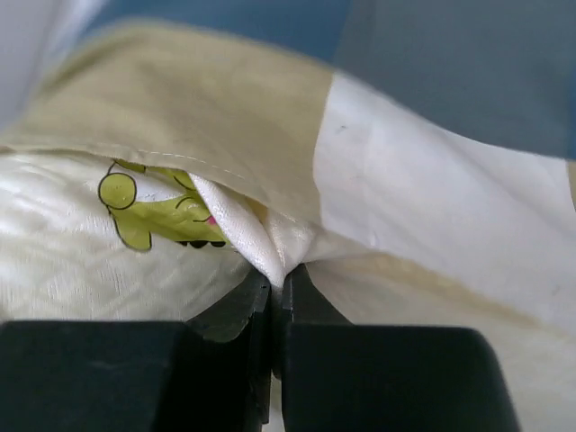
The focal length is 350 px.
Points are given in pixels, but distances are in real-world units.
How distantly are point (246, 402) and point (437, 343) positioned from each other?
0.045 metres

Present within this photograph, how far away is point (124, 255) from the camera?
4.98 inches

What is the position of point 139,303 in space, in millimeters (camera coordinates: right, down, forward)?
(-55, 32, 123)

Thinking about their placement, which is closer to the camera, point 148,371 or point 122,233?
point 148,371

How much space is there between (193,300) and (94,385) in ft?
0.330

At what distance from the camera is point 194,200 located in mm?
126

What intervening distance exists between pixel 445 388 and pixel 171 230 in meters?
0.115

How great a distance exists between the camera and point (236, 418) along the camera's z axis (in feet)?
0.197

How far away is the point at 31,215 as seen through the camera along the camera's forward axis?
12.5cm

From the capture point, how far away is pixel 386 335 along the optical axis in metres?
0.033

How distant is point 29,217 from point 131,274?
4.2 cm

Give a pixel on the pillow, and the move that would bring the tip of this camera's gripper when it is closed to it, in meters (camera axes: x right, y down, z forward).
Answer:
(63, 270), offset (-0.074, 0.000, -0.030)

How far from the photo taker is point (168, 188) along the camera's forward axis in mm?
128

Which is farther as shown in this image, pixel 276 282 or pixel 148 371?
pixel 276 282

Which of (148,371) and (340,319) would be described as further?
(340,319)

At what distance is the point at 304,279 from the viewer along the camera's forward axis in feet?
0.355

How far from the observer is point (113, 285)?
12.3 centimetres

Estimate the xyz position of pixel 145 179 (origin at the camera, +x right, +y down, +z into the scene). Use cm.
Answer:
(-5.6, -1.2, 13.0)
